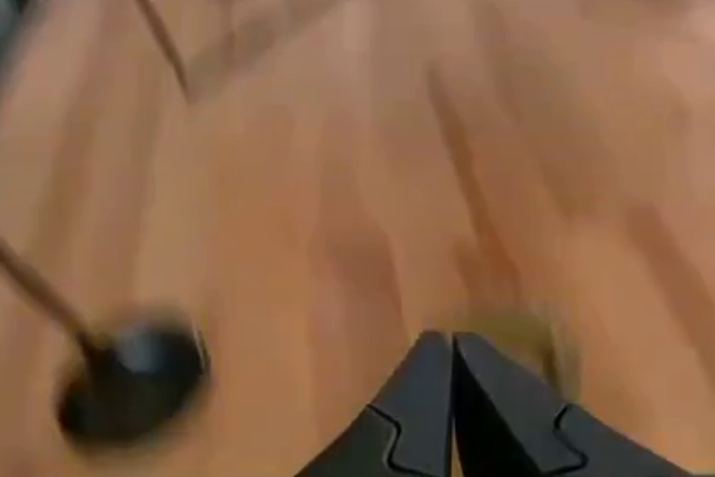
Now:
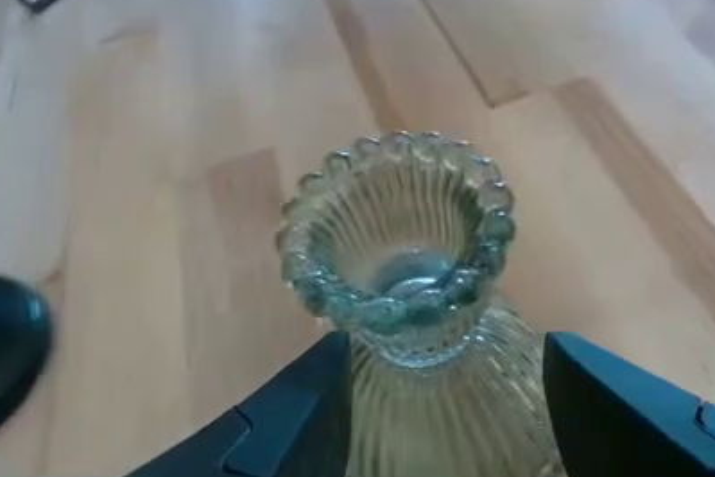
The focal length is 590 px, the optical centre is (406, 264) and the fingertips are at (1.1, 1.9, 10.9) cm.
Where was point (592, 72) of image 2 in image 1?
[655, 200]
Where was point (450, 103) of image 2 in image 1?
[535, 214]
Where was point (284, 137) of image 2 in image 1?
[393, 220]
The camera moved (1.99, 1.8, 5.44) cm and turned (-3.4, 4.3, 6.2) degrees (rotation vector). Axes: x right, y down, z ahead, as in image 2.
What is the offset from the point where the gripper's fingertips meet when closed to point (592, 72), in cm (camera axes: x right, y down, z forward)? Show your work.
In image 1: (655, 200)
Lens distortion: small
With the camera's turn undone = (655, 200) rotated by (3.4, -4.3, -6.2) degrees = (596, 143)
Parallax in y = 143 - 72 = 71 px
Pixels from centre = 143 - 264 = -121 px
Depth = (focal length * move down - pixels from centre * move ahead) / parallax = (590 * 1.8 - (-121) * 5.44) / 71 = (1062 - (-658.24)) / 71 = 1720.24 / 71 = 24.2 cm
Right of the camera = (x - centre x) * depth / focal length = (592 - 406) * 24.2 / 590 = 7.6 cm
Down from the camera = (y - centre y) * depth / focal length = (72 - 264) * 24.2 / 590 = -7.9 cm
Offset = (right, down, depth) - fingertips = (7.6, -7.9, 24.2) - (1.1, 1.9, 10.9) = (6.5, -9.8, 13.3) cm
Between the fingers? no
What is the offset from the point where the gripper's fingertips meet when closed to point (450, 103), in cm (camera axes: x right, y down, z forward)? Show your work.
In image 1: (535, 214)
Lens distortion: small
With the camera's turn undone = (535, 214) rotated by (3.4, -4.3, -6.2) degrees = (482, 168)
Parallax in y = 168 - 103 = 65 px
Pixels from centre = 168 - 264 = -96 px
Depth = (focal length * move down - pixels from centre * move ahead) / parallax = (590 * 1.8 - (-96) * 5.44) / 65 = (1062 - (-522.24)) / 65 = 1584.24 / 65 = 24.4 cm
Right of the camera = (x - centre x) * depth / focal length = (450 - 406) * 24.4 / 590 = 1.8 cm
Down from the camera = (y - centre y) * depth / focal length = (103 - 264) * 24.4 / 590 = -6.7 cm
Offset = (right, down, depth) - fingertips = (1.8, -6.7, 24.4) - (1.1, 1.9, 10.9) = (0.7, -8.6, 13.5) cm
Between the fingers? no
